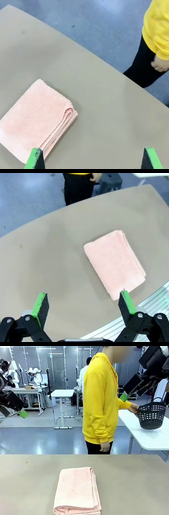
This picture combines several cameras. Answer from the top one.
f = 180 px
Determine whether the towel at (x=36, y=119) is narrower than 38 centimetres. yes
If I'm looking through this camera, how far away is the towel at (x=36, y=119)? Roughly 579 millimetres from the viewpoint.
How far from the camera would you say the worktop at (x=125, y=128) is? 648 millimetres.
